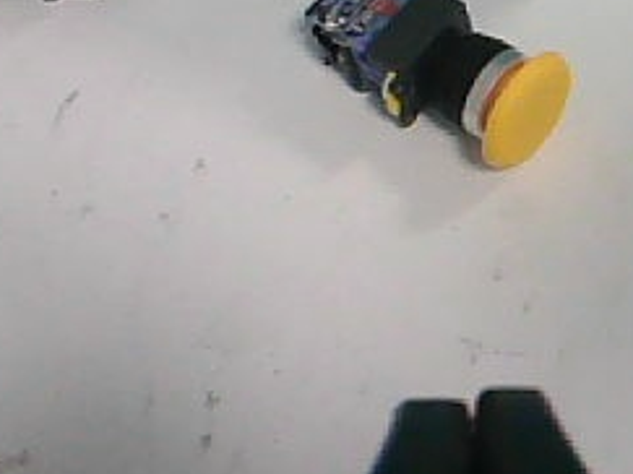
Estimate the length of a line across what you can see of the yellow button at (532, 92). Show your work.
Real span ≈ 3.6 cm
Opposite edges: (496, 165), (552, 53)
Span in pixels = √((552 − 496)² + (165 − 53)²) = 125 px
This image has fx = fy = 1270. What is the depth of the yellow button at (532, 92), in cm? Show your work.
Depth = focal length × real span ÷ span in pixels = 1270 × 3.6 ÷ 125 = 36.6 cm
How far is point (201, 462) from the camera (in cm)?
34.6
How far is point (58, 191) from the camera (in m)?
0.391
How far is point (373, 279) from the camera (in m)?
0.369
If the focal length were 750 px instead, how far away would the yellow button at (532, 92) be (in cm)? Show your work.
Depth = focal length × real span ÷ span in pixels = 750 × 3.6 ÷ 125 = 21.6 cm
